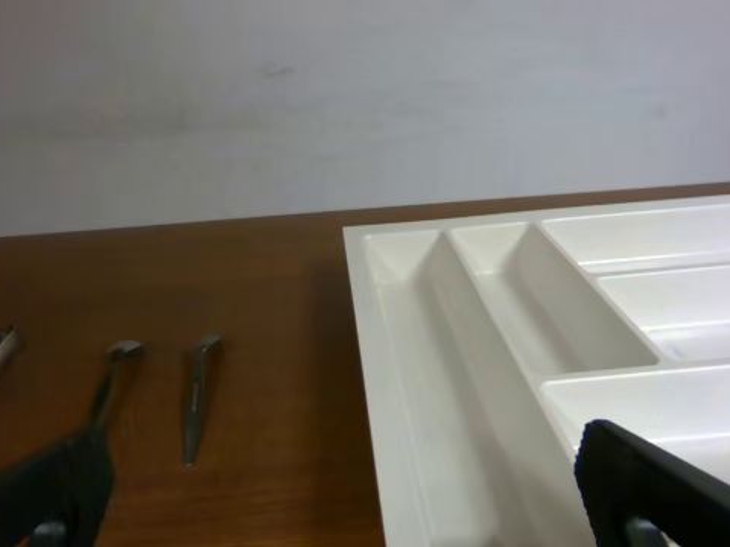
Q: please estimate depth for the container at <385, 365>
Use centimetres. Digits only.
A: 28.5
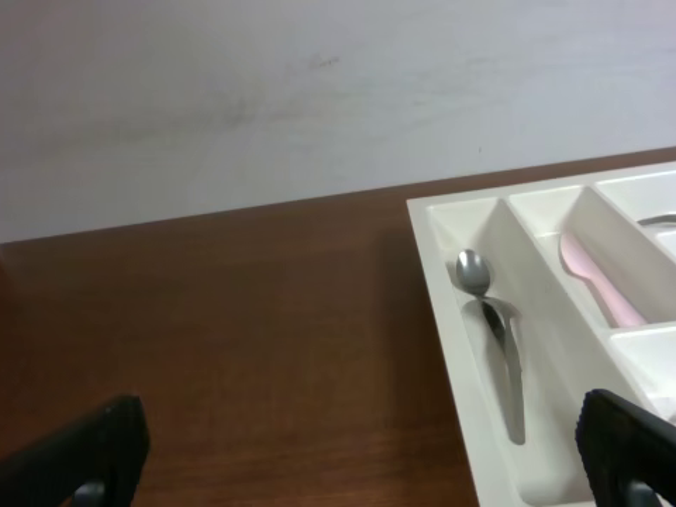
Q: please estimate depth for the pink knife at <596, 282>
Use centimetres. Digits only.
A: 36.8
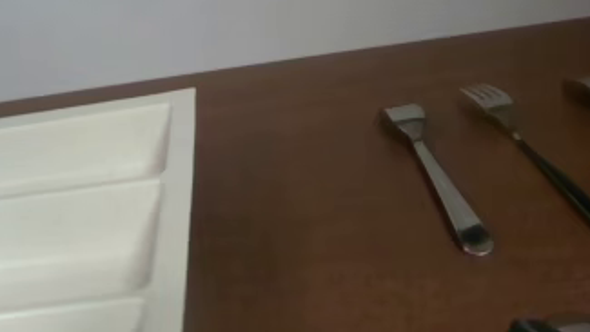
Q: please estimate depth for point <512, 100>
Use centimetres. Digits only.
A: 50.0
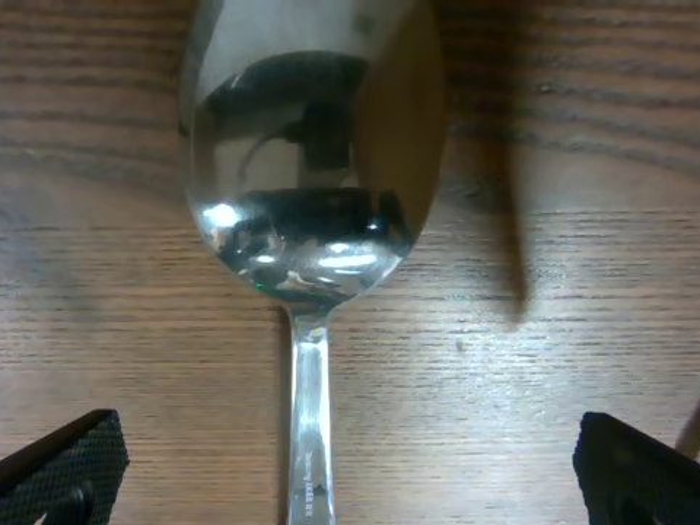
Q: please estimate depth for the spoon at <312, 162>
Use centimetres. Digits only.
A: 7.4
